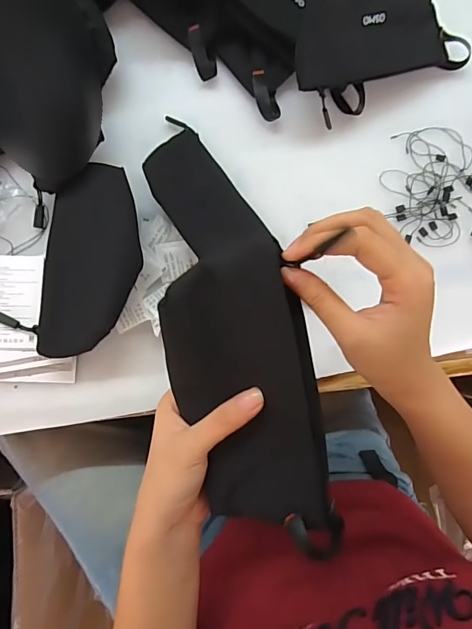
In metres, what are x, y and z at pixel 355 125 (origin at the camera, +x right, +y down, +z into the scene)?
(0.137, -0.215, 0.462)

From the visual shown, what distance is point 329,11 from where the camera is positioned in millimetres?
407

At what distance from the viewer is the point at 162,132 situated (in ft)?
1.481

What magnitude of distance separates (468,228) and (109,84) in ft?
1.382

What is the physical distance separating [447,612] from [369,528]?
11.4cm

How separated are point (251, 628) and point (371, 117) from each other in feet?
1.657

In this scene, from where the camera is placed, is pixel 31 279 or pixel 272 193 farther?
pixel 272 193

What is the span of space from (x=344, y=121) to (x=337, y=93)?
0.031 meters

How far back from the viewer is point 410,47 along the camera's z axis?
17.78 inches

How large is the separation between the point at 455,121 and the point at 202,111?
0.291 meters

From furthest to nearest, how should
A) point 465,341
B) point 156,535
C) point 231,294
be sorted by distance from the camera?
1. point 465,341
2. point 156,535
3. point 231,294

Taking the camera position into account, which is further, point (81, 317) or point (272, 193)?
point (272, 193)

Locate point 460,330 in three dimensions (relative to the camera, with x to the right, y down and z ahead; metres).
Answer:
(0.249, 0.018, 0.437)

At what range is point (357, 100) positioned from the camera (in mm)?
445

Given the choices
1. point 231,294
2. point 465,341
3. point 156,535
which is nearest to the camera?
point 231,294

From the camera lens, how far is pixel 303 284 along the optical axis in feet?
0.792

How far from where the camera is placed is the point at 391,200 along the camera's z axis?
45.0 cm

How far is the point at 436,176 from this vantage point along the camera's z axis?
0.450 metres

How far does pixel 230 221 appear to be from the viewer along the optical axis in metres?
0.414

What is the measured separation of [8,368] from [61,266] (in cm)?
11.1

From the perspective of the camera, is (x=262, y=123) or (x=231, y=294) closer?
(x=231, y=294)

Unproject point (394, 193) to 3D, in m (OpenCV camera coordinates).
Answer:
(0.179, -0.136, 0.451)

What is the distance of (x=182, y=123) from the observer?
0.448m
